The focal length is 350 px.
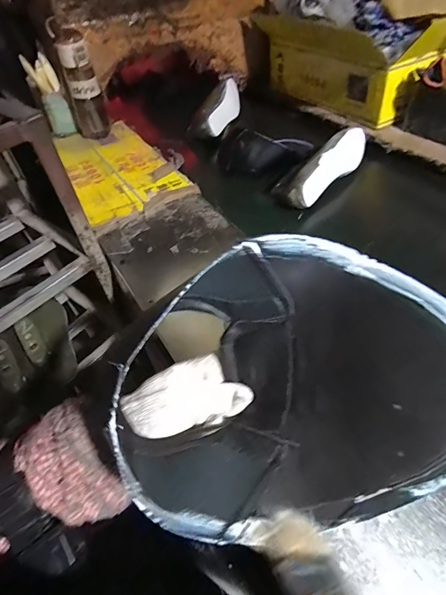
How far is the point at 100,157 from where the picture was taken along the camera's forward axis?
833mm

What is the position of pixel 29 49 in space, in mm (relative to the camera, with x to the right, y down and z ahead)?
(-546, -701, 996)

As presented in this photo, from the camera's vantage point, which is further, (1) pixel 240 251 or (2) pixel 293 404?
(2) pixel 293 404

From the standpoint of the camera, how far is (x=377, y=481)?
0.23 metres

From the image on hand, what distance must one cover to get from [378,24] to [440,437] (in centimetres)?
82.2

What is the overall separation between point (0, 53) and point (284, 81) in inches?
32.94

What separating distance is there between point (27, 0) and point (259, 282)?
3.335 feet

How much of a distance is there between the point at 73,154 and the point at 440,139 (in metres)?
0.84

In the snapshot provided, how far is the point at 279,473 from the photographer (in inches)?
9.99

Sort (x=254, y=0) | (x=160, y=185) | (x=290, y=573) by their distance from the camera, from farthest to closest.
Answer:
(x=254, y=0)
(x=160, y=185)
(x=290, y=573)

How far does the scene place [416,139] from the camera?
0.78m

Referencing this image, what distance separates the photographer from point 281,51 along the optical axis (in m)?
0.99

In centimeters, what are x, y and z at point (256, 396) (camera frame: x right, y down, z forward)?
(2.7, 8.1, 28.9)

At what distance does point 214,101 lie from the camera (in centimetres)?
95.0

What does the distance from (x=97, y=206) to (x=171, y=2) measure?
1.935 ft

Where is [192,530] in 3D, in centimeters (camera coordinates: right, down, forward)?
(-1.9, 14.2, 21.4)

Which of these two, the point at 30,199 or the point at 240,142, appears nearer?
the point at 240,142

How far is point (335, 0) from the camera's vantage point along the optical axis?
753 mm

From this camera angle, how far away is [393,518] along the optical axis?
31.8 cm

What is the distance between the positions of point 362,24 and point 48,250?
0.76m

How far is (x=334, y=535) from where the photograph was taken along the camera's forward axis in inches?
12.31

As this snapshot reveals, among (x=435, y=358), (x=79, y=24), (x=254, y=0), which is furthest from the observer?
(x=254, y=0)

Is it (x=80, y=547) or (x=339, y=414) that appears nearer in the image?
(x=339, y=414)
